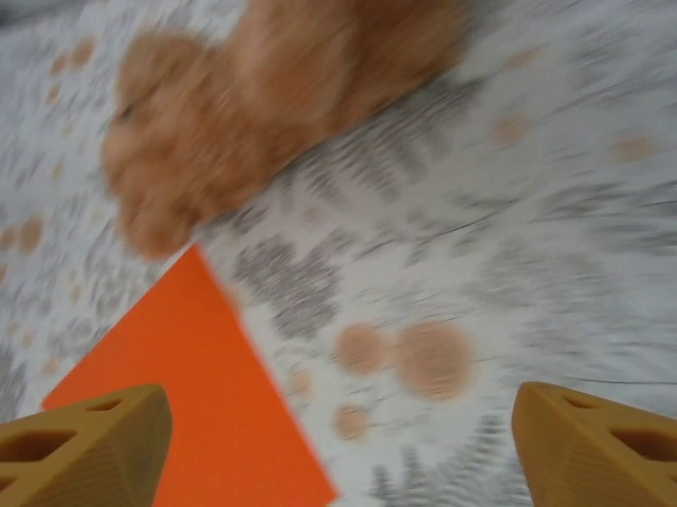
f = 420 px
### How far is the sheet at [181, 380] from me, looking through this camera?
28.3 centimetres

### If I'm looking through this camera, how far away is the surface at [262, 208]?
28.7 centimetres

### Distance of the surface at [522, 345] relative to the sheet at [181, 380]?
21.7 centimetres

